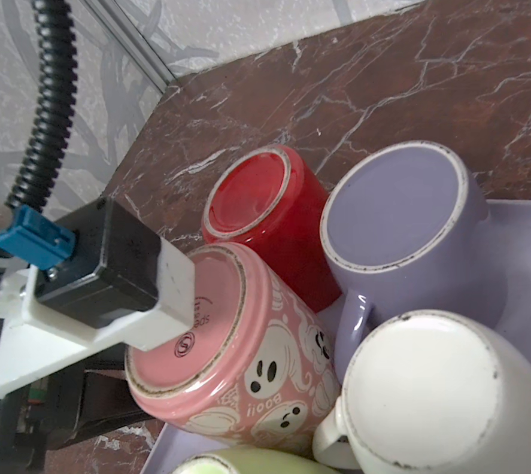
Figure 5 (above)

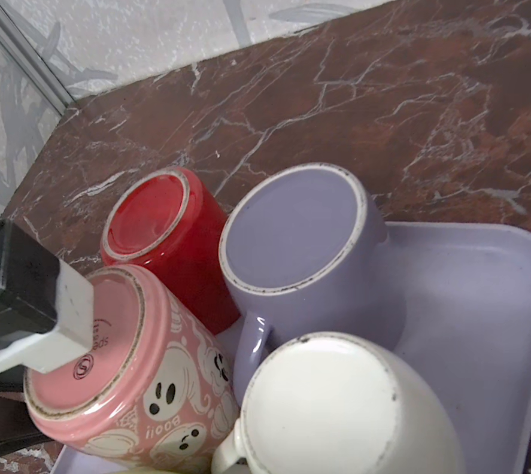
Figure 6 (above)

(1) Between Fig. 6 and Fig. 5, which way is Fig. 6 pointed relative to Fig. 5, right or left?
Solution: Right
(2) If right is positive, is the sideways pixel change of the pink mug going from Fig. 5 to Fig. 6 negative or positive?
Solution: Negative
